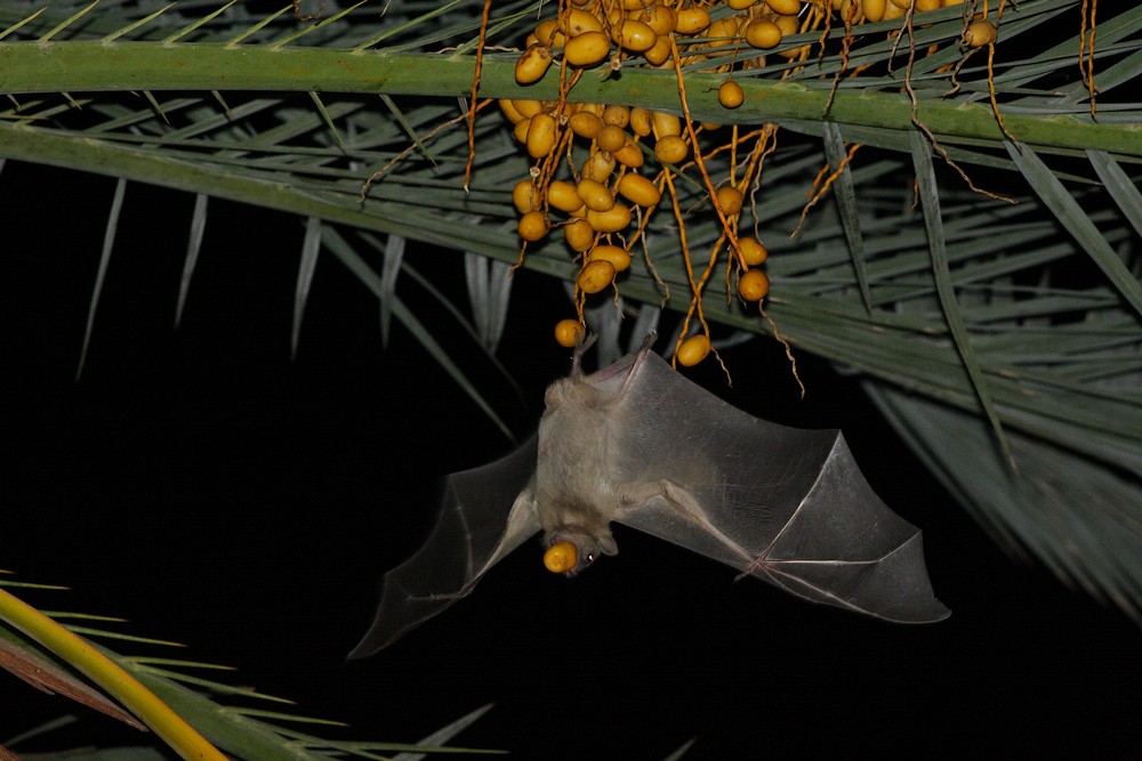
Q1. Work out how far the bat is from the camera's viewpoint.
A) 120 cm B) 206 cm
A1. A) 120 cm

